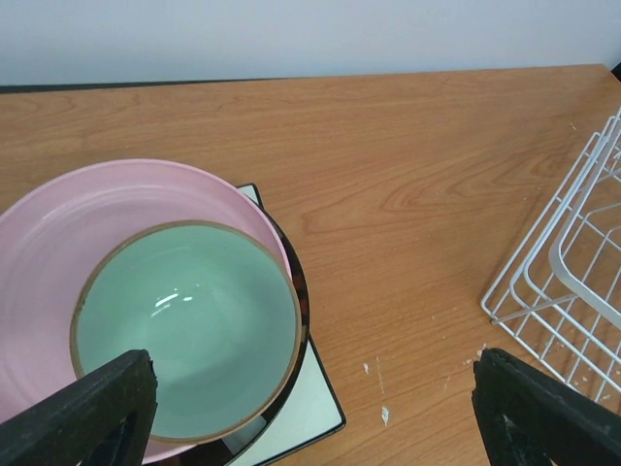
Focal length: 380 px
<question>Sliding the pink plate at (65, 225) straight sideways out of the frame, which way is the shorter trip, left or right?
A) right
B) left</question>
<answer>B) left</answer>
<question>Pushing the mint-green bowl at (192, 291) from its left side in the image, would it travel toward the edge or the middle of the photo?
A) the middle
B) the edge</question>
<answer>A) the middle</answer>
